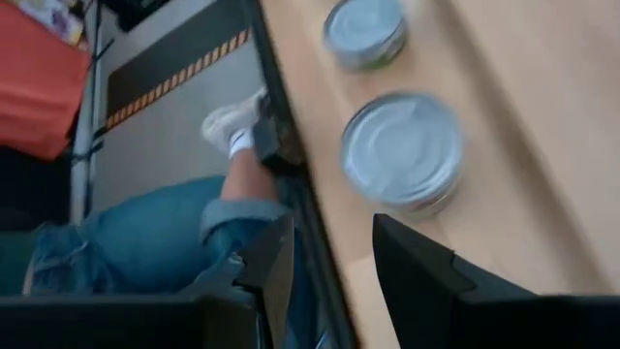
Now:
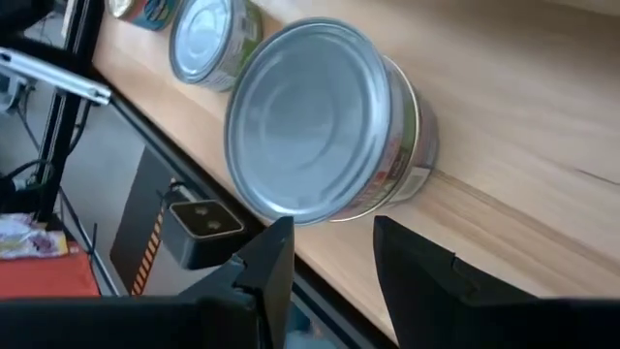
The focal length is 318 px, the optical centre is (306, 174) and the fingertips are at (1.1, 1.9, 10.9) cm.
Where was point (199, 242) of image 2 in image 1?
[276, 154]
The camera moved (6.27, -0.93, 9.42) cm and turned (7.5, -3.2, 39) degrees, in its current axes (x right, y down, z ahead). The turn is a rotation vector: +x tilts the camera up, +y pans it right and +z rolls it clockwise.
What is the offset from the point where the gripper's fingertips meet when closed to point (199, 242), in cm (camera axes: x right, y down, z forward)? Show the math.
Same point in image 1: (276, 154)
Lens distortion: small
With the camera's turn undone = (276, 154) rotated by (-7.5, 3.2, -39) degrees = (300, 210)
Disparity in x = 300 - 199 = 101 px
Pixels from centre = 300 - 306 = -6 px
Depth = (focal length * move right - pixels from centre * move ahead) / disparity = (318 * 6.27 - (-6) * 9.42) / 101 = (1993.86 - (-56.52)) / 101 = 2050.38 / 101 = 20.3 cm
Right of the camera = (x - centre x) * depth / focal length = (199 - 306) * 20.3 / 318 = -6.8 cm
Down from the camera = (y - centre y) * depth / focal length = (242 - 174) * 20.3 / 318 = 4.3 cm
From the fingertips = (right, down, depth) - fingertips = (-6.8, 4.3, 20.3) - (1.1, 1.9, 10.9) = (-7.9, 2.4, 9.4) cm
Between the fingers? no
